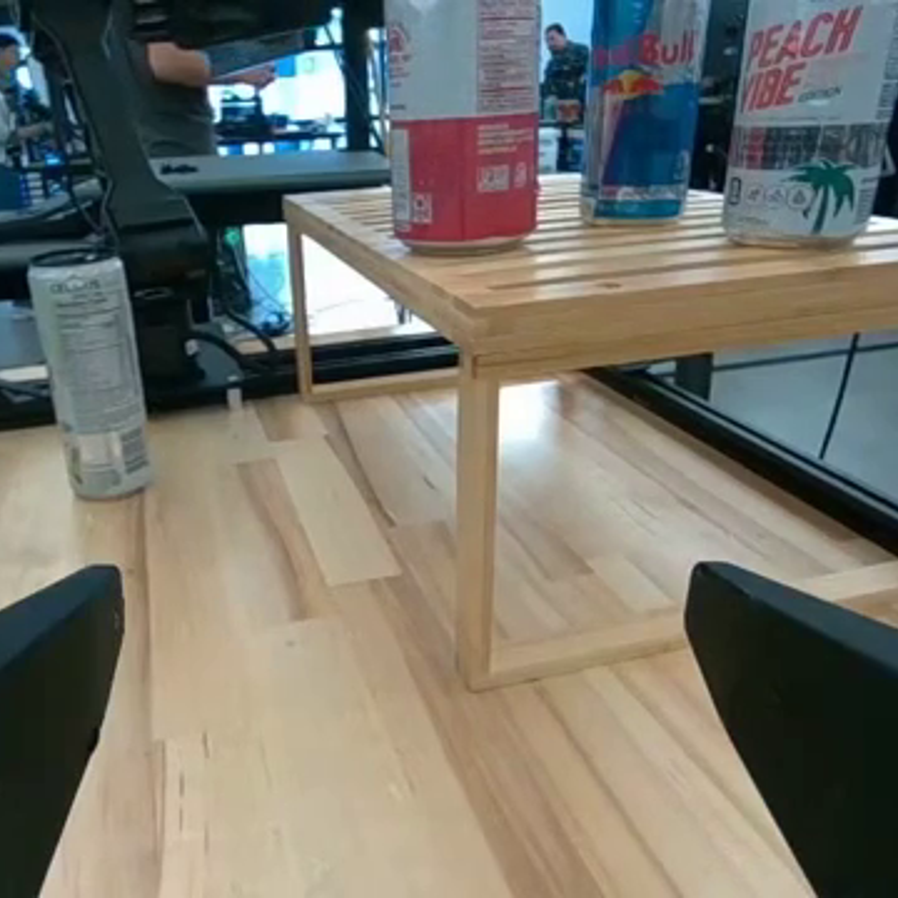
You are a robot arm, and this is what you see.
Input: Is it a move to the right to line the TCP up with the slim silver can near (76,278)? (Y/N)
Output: N
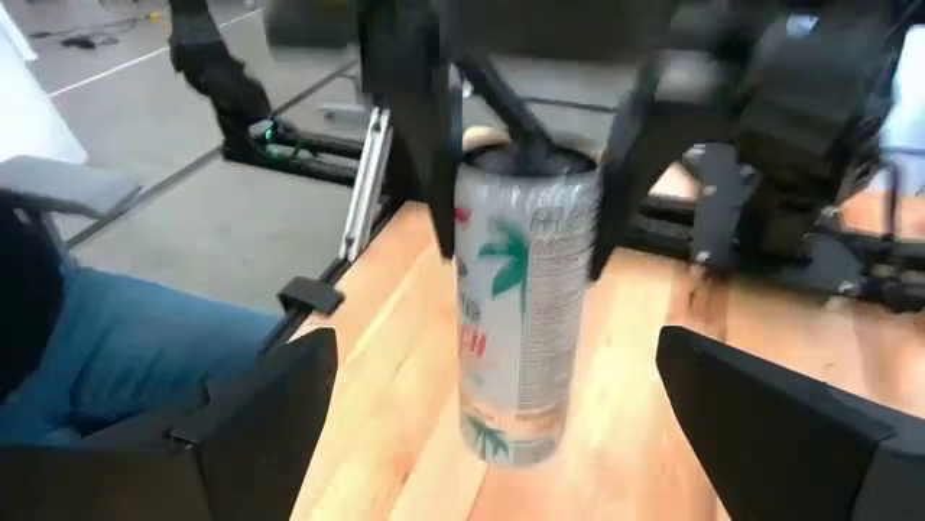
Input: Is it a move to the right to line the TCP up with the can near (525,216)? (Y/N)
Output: Y
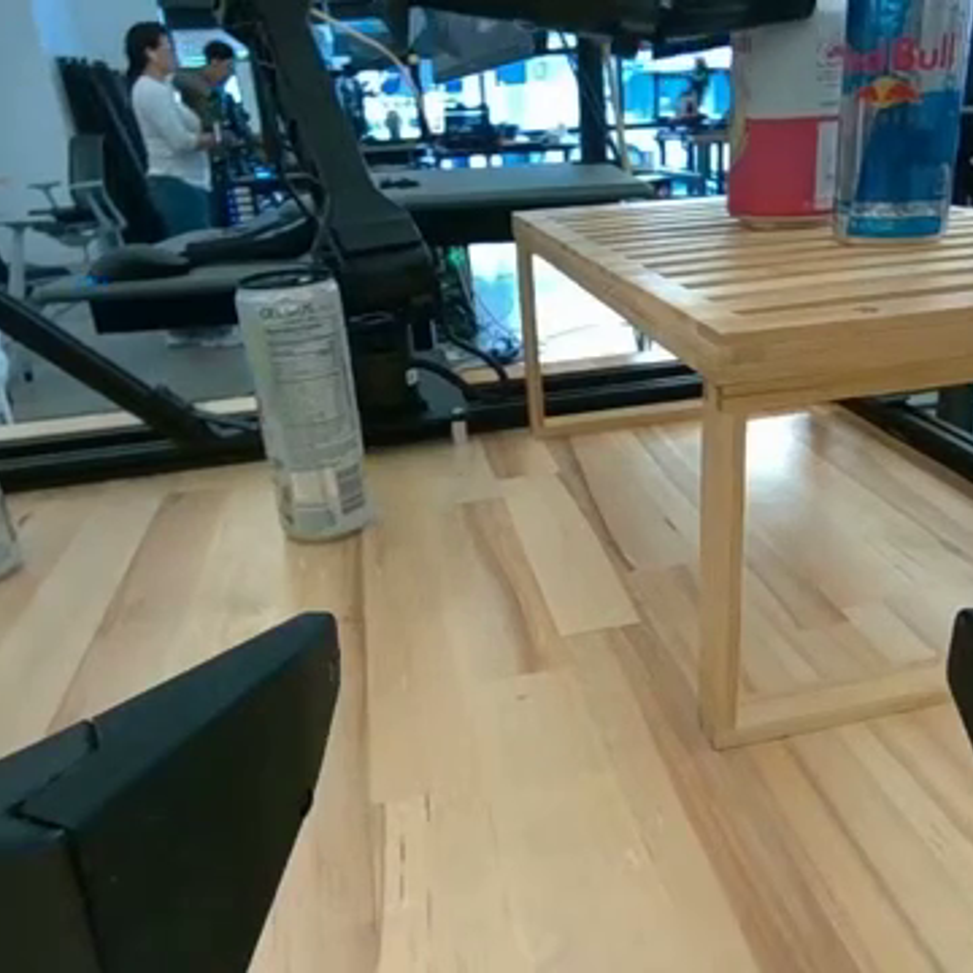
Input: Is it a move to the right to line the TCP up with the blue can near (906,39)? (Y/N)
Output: Y
